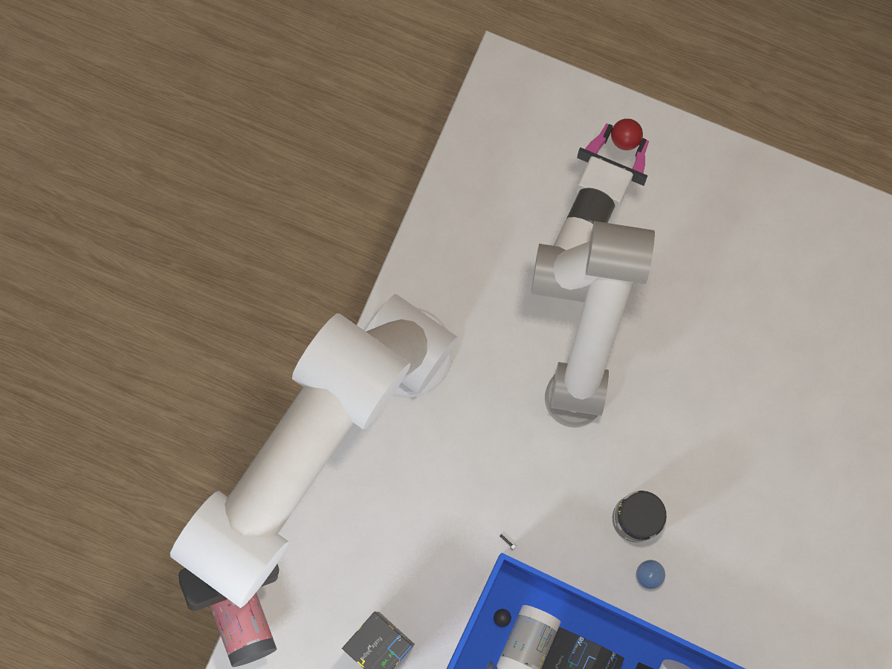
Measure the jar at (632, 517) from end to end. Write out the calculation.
Real size ~ 7.8 cm
Endpoints: (613, 524), (665, 507)
Size in the image = sqrt((665 - 613)**2 + (524 - 507)**2) = 55 px
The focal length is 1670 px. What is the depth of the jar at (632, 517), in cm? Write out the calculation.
Distance from the camera = focal length * real size / size in the image = 1670 * 7.8 / 55 = 236.8 cm
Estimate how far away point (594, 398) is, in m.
2.375
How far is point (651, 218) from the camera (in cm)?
255.8
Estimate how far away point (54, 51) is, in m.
3.432
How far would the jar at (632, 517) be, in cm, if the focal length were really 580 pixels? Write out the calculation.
Distance from the camera = focal length * real size / size in the image = 580 * 7.8 / 55 = 82.3 cm
